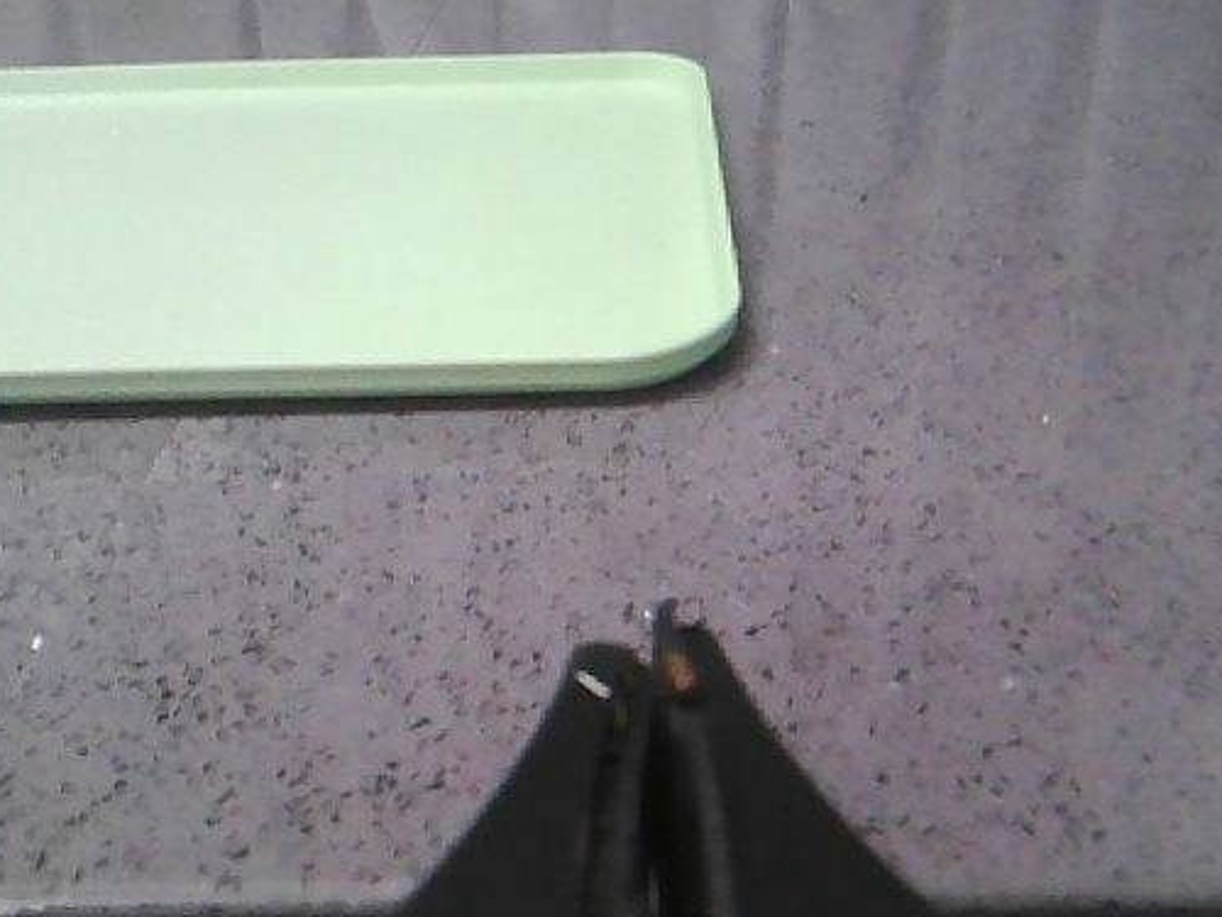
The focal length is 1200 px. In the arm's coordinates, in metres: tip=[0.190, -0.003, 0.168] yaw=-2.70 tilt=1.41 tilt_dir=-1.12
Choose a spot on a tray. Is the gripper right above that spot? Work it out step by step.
Tray: pixel (250, 231)
Going straight down, the gripper lands: below the image
Offset right in the image ≈ -0.127 m
Offset up in the image ≈ 0.277 m
Image right, in the arm's axes = (cos(yaw), sin(yaw)) = (cos(-2.70), sin(-2.70)) = (-0.904, -0.427)
Image up, in the arm's axes = (-sin(yaw), cos(yaw)) = (0.427, -0.904)
Move = offset right · image right + offset up · image up = -0.127 · (-0.904, -0.427) + 0.277 · (0.427, -0.904) = (0.233, -0.196) m
Target = tip + move = (0.190, -0.003) + (0.233, -0.196) = (0.423, -0.199) m
Distance to move = √(0.233² + (-0.196)²) = 0.304 m
Lined up (within 0.02 m)? 0.304 ≥ 0.02, so no
